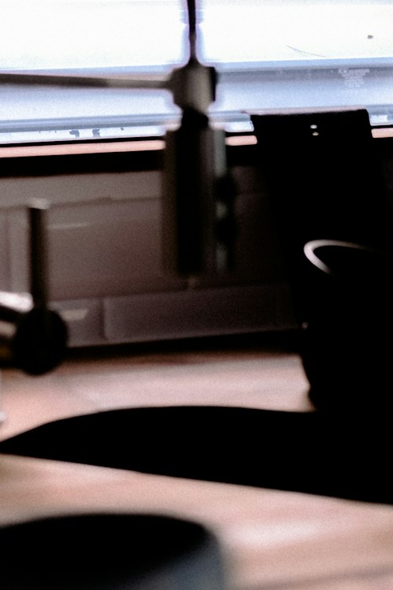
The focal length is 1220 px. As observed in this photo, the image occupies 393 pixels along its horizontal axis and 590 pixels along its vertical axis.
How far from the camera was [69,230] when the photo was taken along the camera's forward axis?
5.32ft

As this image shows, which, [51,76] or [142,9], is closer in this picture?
[51,76]

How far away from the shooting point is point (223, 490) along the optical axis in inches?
32.0

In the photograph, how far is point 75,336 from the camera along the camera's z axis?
163 cm

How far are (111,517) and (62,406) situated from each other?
0.81m

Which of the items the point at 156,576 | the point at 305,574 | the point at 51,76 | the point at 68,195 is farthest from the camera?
the point at 68,195

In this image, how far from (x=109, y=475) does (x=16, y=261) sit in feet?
2.53

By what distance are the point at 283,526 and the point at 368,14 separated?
1247mm

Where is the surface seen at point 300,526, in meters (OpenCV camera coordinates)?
(0.06, 0.14, 0.75)

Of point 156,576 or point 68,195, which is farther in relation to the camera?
point 68,195

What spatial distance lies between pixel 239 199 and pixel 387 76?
1.16 feet

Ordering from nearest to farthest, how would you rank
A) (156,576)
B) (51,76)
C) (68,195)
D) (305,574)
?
(156,576), (305,574), (51,76), (68,195)

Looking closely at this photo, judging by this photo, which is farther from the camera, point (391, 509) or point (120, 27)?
point (120, 27)

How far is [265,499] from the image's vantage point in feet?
2.62

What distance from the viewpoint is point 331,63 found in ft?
6.02

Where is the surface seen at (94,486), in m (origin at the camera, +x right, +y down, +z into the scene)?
(-0.07, 0.13, 0.83)

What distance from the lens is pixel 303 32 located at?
181 centimetres

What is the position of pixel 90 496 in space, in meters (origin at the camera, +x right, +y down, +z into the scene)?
(-0.07, 0.13, 0.81)

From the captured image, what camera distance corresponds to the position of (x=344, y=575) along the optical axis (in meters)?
0.68

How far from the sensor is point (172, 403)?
1.20m

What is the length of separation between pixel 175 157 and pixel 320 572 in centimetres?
26

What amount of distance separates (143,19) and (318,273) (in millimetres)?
900

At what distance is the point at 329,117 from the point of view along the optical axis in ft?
5.47
